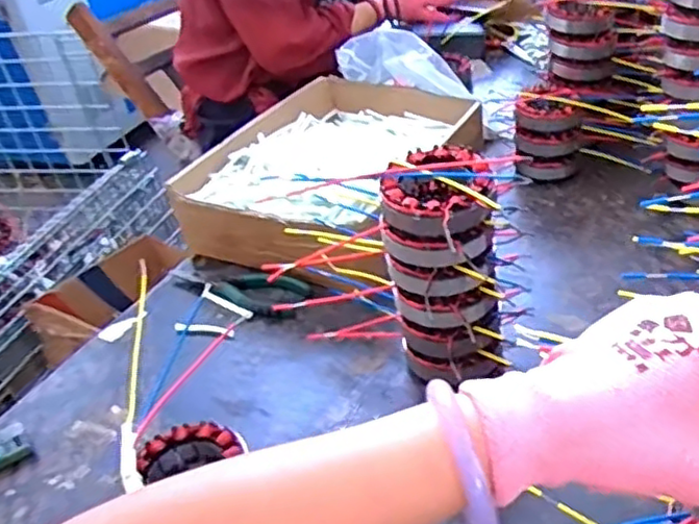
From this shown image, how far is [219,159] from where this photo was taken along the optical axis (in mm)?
851

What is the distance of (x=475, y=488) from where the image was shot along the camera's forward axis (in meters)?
0.28

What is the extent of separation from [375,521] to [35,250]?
1270mm

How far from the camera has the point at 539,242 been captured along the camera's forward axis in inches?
29.96

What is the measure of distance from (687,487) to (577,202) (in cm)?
59.6

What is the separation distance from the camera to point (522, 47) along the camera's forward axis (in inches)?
47.82

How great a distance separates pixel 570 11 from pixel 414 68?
0.21 meters

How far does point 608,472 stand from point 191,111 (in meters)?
1.20

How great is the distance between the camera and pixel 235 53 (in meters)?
1.22

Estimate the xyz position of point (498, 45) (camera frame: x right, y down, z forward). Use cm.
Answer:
(27.9, -39.2, 122.0)

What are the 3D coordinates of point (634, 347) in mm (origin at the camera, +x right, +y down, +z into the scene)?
(127, 38, 289)

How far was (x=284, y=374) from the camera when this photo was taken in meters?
0.68

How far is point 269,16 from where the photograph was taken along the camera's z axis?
1174 mm

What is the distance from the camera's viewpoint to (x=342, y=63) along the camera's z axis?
37.85 inches

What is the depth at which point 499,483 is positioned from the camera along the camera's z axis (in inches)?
10.88

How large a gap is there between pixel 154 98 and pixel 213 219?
32.74 inches

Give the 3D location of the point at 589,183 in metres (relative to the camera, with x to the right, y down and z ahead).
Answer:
(0.300, -0.096, 0.816)
